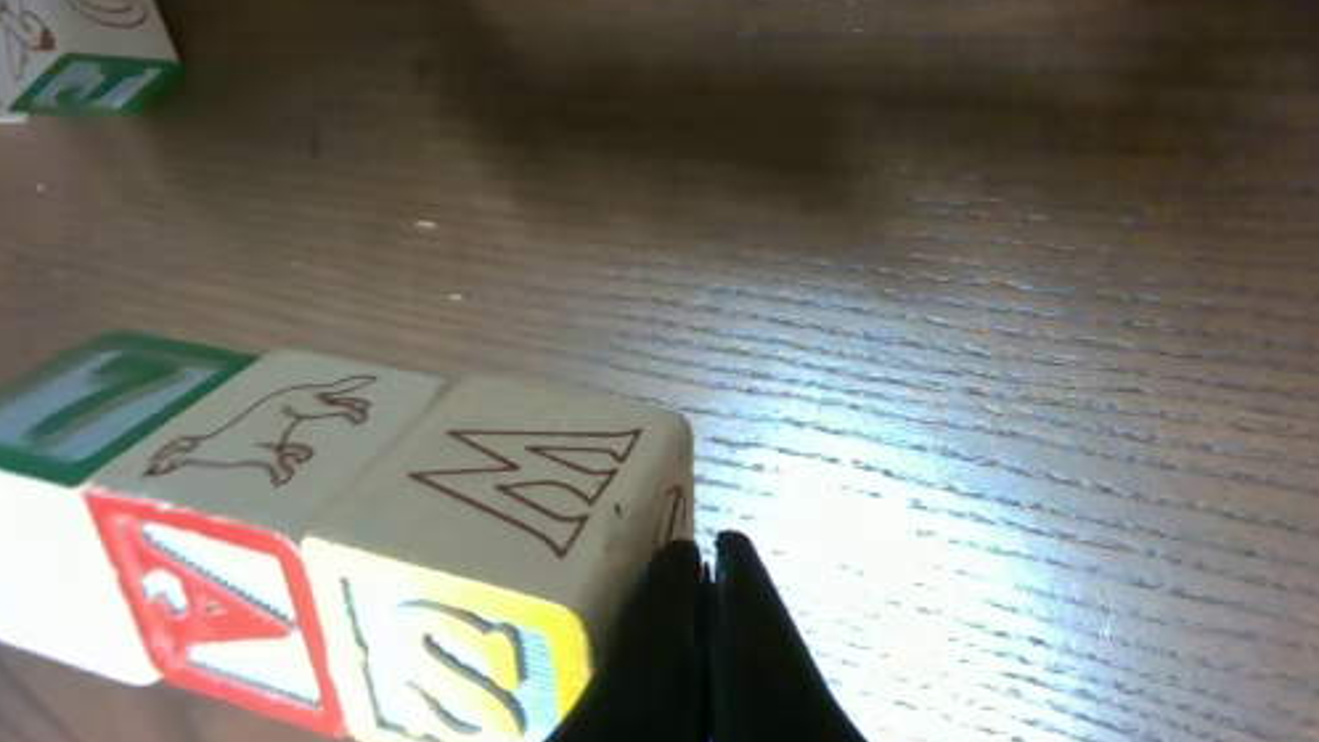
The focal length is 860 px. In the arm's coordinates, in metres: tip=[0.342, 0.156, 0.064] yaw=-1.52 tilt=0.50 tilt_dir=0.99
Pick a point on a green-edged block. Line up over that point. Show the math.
Green-edged block: pixel (91, 83)
Where the gripper would land: (846, 428)
Gap right in the picture ≈ -0.185 m
Gap up in the picture ≈ 0.068 m
Picture right, in the arm's axes = (cos(yaw), sin(yaw)) = (cos(-1.52), sin(-1.52)) = (0.051, -0.999)
Picture up, in the arm's axes = (-sin(yaw), cos(yaw)) = (0.999, 0.051)
Move = gap right × picture right + gap up × picture up = -0.185 × (0.051, -0.999) + 0.068 × (0.999, 0.051) = (0.058, 0.188) m
Goal = tip + move = (0.342, 0.156) + (0.058, 0.188) = (0.400, 0.344) m
Distance to move = √(0.058² + 0.188²) = 0.197 m
Lined up already (within 0.02 m)? 0.197 ≥ 0.02, so no
